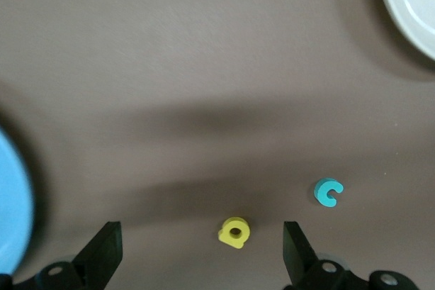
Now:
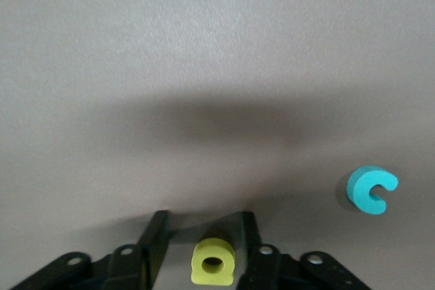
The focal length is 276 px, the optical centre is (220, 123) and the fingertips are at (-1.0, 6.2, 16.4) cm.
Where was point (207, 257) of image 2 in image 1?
[234, 227]
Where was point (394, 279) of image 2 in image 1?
[339, 247]
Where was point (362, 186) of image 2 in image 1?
[323, 189]
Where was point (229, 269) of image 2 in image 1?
[244, 238]
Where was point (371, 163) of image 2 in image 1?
[329, 176]
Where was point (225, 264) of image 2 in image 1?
[241, 235]
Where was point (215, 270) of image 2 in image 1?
[236, 237]
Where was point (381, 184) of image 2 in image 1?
[334, 189]
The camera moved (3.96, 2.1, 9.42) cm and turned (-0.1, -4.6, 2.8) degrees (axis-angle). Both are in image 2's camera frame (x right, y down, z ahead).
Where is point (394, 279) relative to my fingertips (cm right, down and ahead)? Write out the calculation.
In image 1: (339, 247)
Lens distortion: small
Corrected for the turn = (339, 247) rotated by (0.1, 4.6, -2.8) degrees = (372, 245)
Disparity in y = 245 - 279 = -34 px
Pixels from centre = 245 - 123 = 122 px
Depth = (focal length · move down - pixels from centre · move ahead) / disparity = (276 · 2.1 - 122 · 9.42) / (-34) = (579.6 - 1149.24) / (-34) = -569.64 / (-34) = 16.8 cm
Right of the camera ≈ 10.8 cm
Down from the camera ≈ 9.6 cm
Offset = (right, down, depth) - fingertips = (10.8, 9.6, 16.8) - (-1.0, 6.2, 16.4) = (11.8, 3.4, 0.4) cm
Between the fingers? no
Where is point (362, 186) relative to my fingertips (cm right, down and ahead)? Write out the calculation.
In image 1: (323, 189)
Lens distortion: small, but there's too little parallax to triangulate reliably
Depth by eye ≈ 14.6 cm
Right of the camera = (x - centre x) · depth / focal length = (362 - 220) · 14.6 / 276 = 7.5 cm
Down from the camera = (y - centre y) · depth / focal length = (186 - 123) · 14.6 / 276 = 3.3 cm
Offset = (right, down, depth) - fingertips = (7.5, 3.3, 14.6) - (-1.0, 6.2, 16.4) = (8.5, -2.9, -1.8) cm
Between the fingers? no
